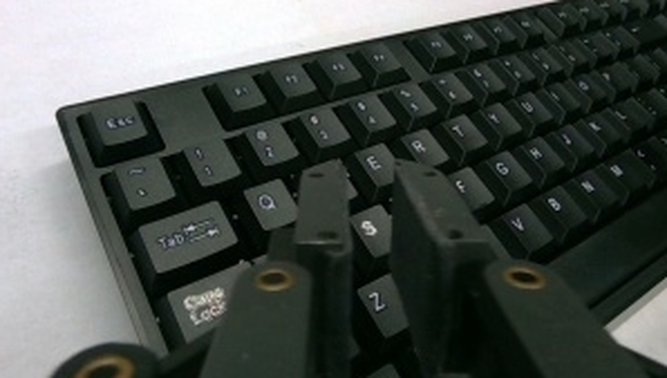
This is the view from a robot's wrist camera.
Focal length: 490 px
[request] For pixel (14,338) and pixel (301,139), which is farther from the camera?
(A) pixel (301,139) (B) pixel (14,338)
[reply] (A)
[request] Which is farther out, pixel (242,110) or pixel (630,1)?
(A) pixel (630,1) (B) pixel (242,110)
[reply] (A)
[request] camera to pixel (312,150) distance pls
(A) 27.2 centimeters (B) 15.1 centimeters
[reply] (B)
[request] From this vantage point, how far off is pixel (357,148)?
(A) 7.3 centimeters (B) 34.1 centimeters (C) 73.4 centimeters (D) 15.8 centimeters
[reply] (D)
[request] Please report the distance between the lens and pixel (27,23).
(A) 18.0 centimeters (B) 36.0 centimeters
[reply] (A)
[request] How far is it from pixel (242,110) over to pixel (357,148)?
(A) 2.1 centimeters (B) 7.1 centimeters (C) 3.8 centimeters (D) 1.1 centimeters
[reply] (C)
